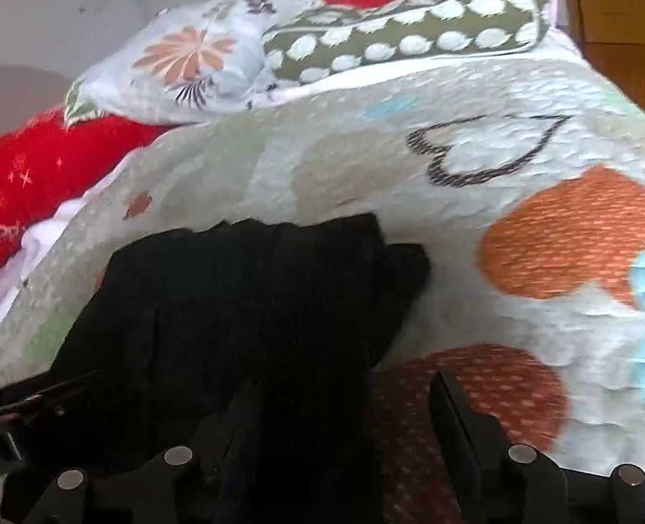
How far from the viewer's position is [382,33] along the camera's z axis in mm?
438

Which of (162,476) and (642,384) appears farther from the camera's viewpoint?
(642,384)

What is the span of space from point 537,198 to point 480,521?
6.80 inches

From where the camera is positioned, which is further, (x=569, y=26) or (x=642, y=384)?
(x=569, y=26)

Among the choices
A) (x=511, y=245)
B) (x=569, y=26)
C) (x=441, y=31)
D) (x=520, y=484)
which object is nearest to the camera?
(x=520, y=484)

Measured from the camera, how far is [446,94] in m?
0.34

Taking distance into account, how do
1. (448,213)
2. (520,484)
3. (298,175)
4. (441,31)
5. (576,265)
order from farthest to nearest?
(441,31), (298,175), (448,213), (576,265), (520,484)

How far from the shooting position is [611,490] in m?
0.05

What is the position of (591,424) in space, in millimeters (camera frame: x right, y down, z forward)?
(95, 57, 102)

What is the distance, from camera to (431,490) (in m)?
0.11

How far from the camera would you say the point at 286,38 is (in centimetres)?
48.4

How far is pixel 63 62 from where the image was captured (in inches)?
55.82

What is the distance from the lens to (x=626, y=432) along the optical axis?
94 millimetres

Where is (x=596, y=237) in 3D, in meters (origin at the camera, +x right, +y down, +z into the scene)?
(0.130, -0.014, 0.149)

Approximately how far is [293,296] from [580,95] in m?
0.31

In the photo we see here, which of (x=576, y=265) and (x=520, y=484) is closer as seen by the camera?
(x=520, y=484)

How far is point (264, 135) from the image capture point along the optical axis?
1.325 ft

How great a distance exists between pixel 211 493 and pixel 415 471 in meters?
0.08

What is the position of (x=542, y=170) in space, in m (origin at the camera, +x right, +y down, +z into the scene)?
(0.130, -0.057, 0.199)

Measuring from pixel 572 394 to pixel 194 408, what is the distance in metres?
0.14

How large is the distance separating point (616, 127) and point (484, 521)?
28.9 centimetres

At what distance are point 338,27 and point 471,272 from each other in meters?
0.45

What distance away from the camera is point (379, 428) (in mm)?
136
